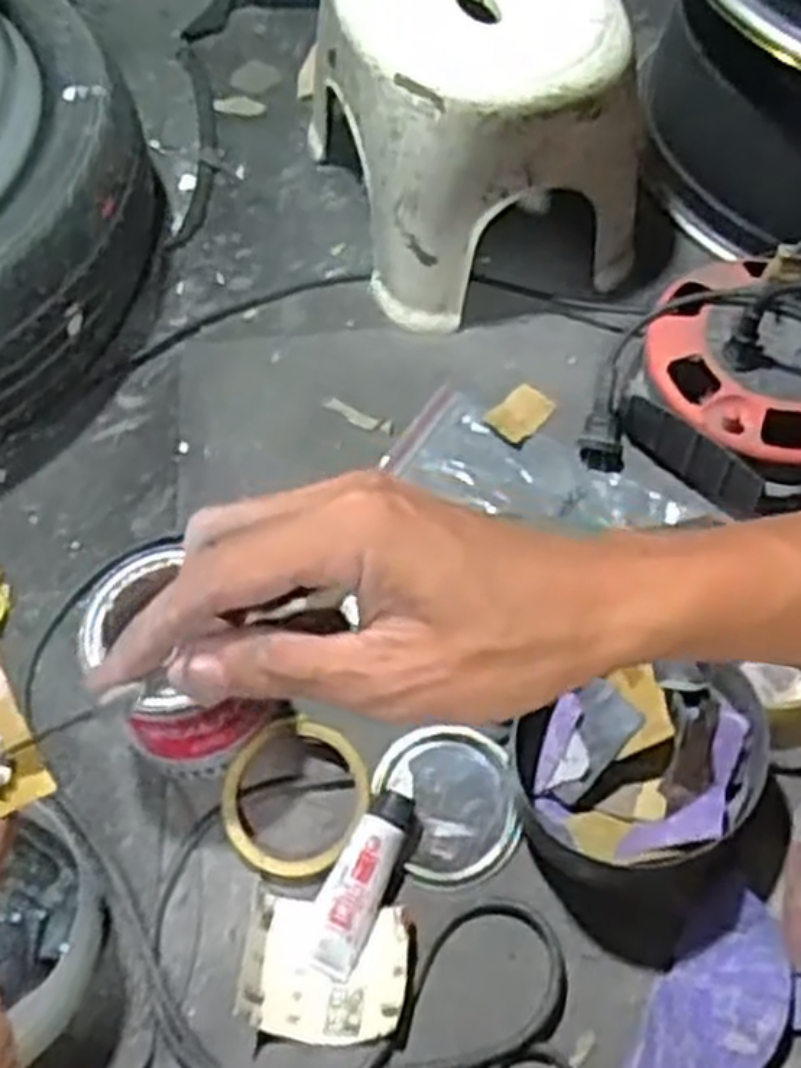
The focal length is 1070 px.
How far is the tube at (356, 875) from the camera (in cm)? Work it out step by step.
Endpoints: (405, 795), (316, 970)
Real size ≈ 12.1 cm
Size in the image = √((405 − 316)² + (970 − 795)²) = 196 px
Distance from the camera = focal length × real size / size in the image = 1070 × 12.1 / 196 = 66.1 cm
